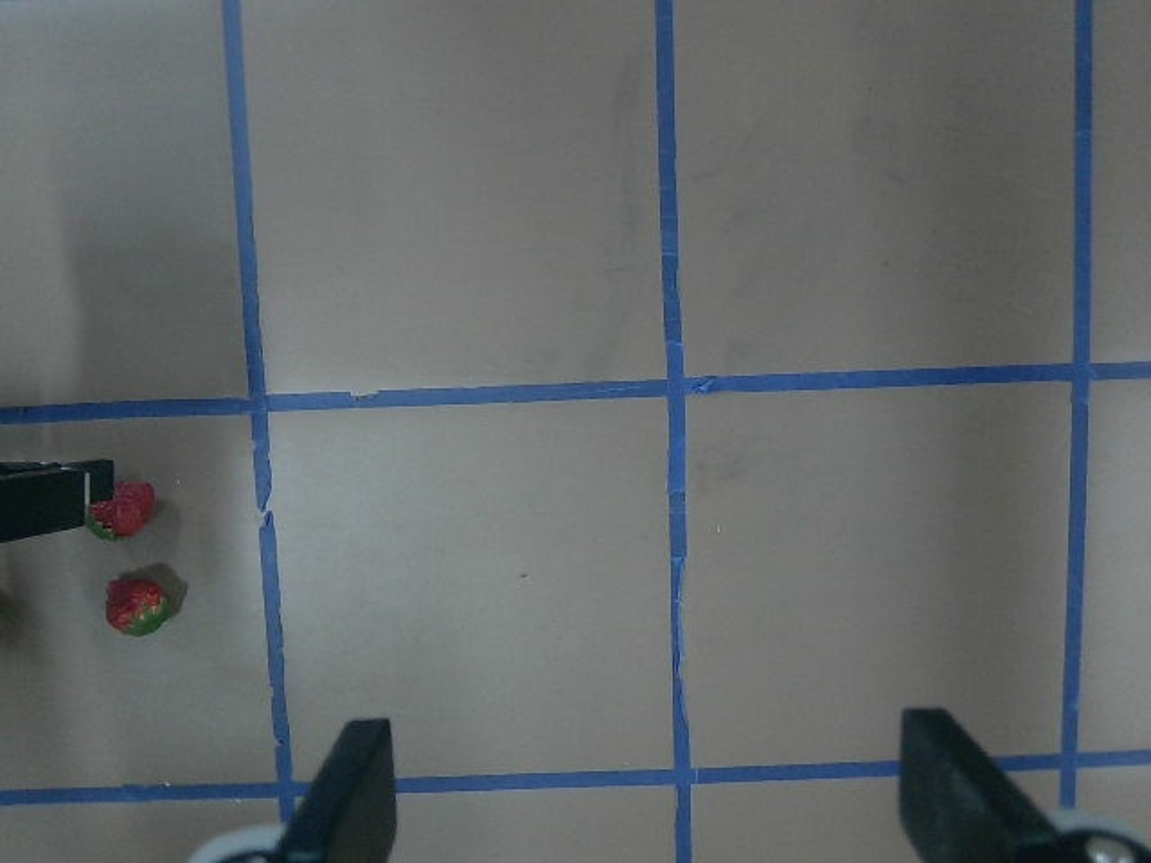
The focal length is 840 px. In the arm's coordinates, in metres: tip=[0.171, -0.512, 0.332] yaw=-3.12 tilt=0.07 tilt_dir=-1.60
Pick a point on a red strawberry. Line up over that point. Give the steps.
Red strawberry: pixel (117, 516)
Where the gripper would land: (603, 513)
Gap right in the image ≈ -0.271 m
Gap up in the image ≈ 0.009 m
Image right, in the arm's axes = (cos(yaw), sin(yaw)) = (cos(-3.12), sin(-3.12)) = (-1.000, -0.022)
Image up, in the arm's axes = (-sin(yaw), cos(yaw)) = (0.022, -1.000)
Move = gap right · image right + gap up · image up = -0.271 · (-1.000, -0.022) + 0.009 · (0.022, -1.000) = (0.271, -0.003) m
Goal = tip + move = (0.171, -0.512) + (0.271, -0.003) = (0.442, -0.515) m
Length of the move = √(0.271² + (-0.003)²) = 0.271 m
Lined up to begin with (within 0.02 m)? 0.271 ≥ 0.02, so no
